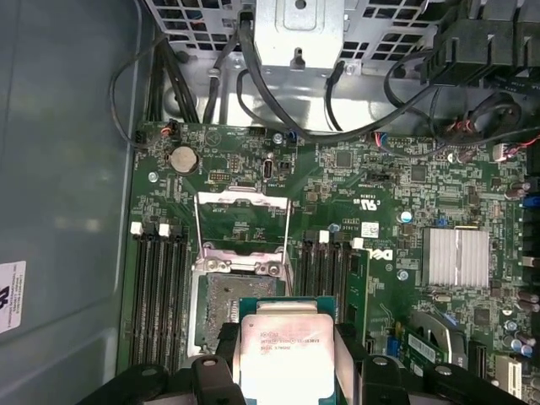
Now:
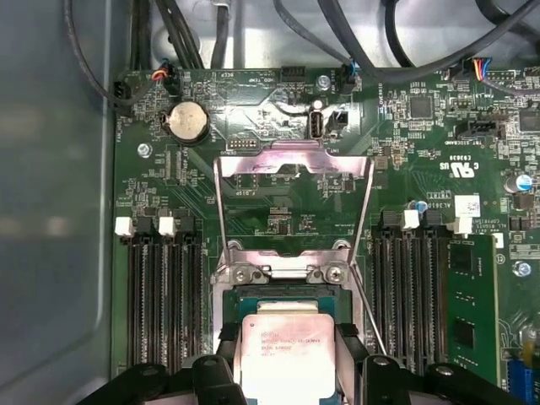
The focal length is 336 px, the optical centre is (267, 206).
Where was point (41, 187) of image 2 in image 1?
[90, 203]
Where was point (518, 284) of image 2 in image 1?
[399, 285]
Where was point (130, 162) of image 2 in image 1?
[142, 184]
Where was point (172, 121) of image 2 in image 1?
[173, 159]
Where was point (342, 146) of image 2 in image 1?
[288, 183]
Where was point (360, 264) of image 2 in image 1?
[293, 264]
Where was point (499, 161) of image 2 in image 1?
[394, 200]
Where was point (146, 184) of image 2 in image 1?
[152, 200]
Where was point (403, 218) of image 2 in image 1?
[319, 236]
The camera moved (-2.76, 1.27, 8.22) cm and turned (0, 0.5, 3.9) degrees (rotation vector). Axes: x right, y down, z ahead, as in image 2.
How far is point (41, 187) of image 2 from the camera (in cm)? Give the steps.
In image 1: (90, 203)
Lens distortion: small
Corrected for the turn = (90, 203) rotated by (0, -0.5, -3.9) degrees = (86, 215)
Parallax in x = 86 - 41 = 45 px
Pixels from centre = 86 - 267 = -181 px
Depth = (focal length * move right - pixels from centre * move ahead) / parallax = (336 * (-2.76) - (-181) * 8.22) / 45 = (-927.36 - (-1487.82)) / 45 = 560.46 / 45 = 12.5 cm
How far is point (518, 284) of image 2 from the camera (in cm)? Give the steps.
In image 1: (399, 285)
Lens distortion: small
Corrected for the turn = (399, 285) rotated by (0, -0.5, -3.9) degrees = (401, 276)
Parallax in x = 401 - 518 = -117 px
Pixels from centre = 401 - 267 = 134 px
Depth = (focal length * move right - pixels from centre * move ahead) / parallax = (336 * (-2.76) - 134 * 8.22) / (-117) = (-927.36 - 1101.48) / (-117) = -2028.84 / (-117) = 17.3 cm
